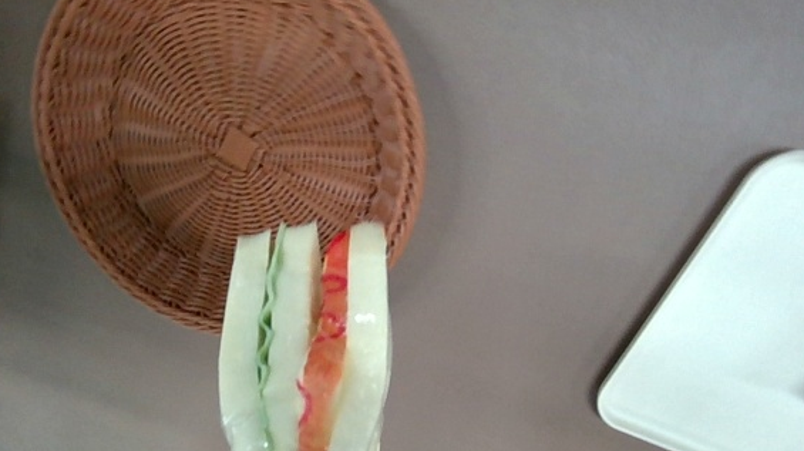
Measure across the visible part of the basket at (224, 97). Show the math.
Real size ≈ 29.1 cm
Edge pixels: (37, 143), (423, 143)
Apparent size = 423 - 37 = 386 px
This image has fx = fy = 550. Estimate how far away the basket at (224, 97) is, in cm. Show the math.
Distance from the camera = focal length * real size / apparent size = 550 * 29.1 / 386 = 41.5 cm
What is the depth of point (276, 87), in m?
0.416
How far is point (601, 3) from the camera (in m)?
0.384
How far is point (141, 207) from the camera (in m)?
0.472
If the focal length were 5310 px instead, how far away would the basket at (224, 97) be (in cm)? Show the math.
Distance from the camera = focal length * real size / apparent size = 5310 * 29.1 / 386 = 400.3 cm
